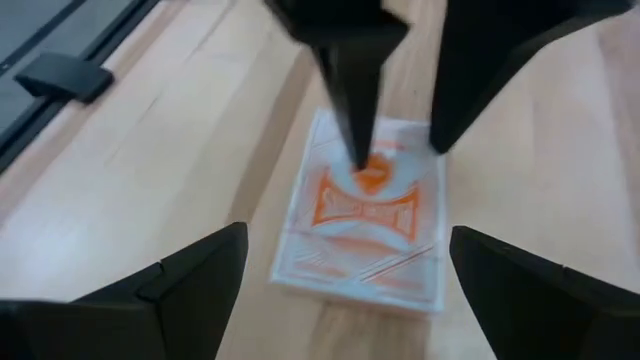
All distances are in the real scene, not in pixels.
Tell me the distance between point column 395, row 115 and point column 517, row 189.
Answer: 7.8 cm
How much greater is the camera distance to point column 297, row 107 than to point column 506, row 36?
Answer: 8.6 cm
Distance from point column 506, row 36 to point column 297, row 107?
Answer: 11.9 cm
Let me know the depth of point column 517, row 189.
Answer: 17.0 cm
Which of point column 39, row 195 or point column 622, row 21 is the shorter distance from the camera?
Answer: Point column 39, row 195
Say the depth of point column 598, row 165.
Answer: 17.7 cm
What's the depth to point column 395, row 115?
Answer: 19.8 cm
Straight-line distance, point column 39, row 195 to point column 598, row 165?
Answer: 30.4 cm
